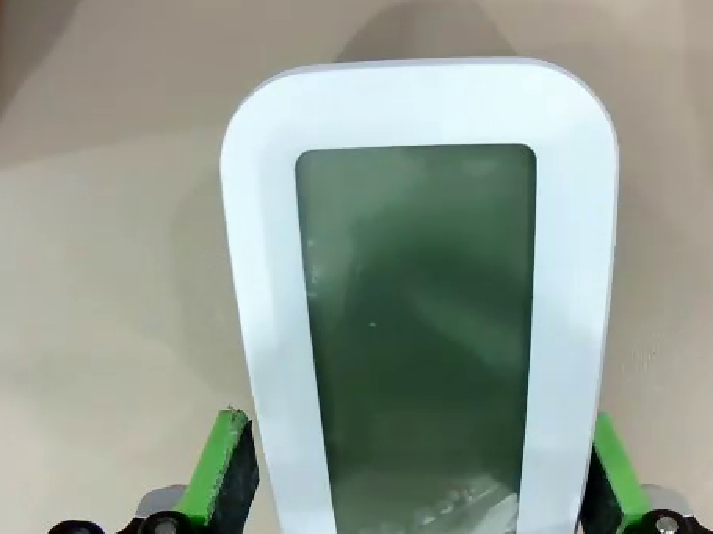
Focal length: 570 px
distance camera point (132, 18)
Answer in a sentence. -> The depth at point (132, 18) is 136 mm.
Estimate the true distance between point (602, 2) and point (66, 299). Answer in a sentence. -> The distance from point (602, 2) to point (66, 299) is 177 mm.
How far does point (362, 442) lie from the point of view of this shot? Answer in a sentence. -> The depth at point (362, 442) is 103 mm.
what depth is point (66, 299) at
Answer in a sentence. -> Along the camera's viewing axis, point (66, 299) is 168 mm out.
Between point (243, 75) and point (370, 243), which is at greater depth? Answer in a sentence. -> Comparing how far point (243, 75) and point (370, 243) are from the camera, the farther is point (243, 75).
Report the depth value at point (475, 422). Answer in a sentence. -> The depth of point (475, 422) is 99 mm.
